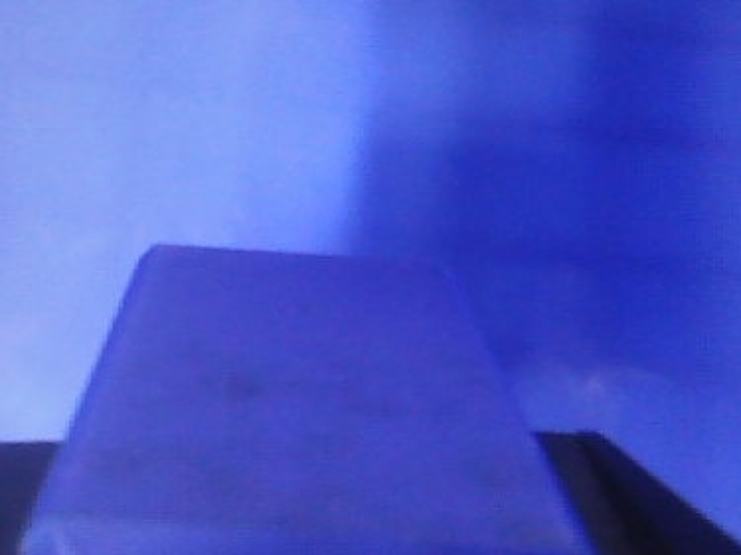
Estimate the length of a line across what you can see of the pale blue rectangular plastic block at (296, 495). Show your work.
Physical span ≈ 3.9 cm
Edge pixels: (40, 495), (560, 495)
Span in pixels = 560 - 40 = 520 px
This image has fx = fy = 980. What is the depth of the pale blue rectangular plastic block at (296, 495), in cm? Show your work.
Distance from the camera = focal length * physical span / span in pixels = 980 * 3.9 / 520 = 7.3 cm
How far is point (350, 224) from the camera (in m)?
0.243
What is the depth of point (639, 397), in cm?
25.0
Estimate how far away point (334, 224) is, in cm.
24.3
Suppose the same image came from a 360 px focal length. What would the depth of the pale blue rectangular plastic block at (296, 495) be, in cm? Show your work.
Distance from the camera = focal length * physical span / span in pixels = 360 * 3.9 / 520 = 2.7 cm
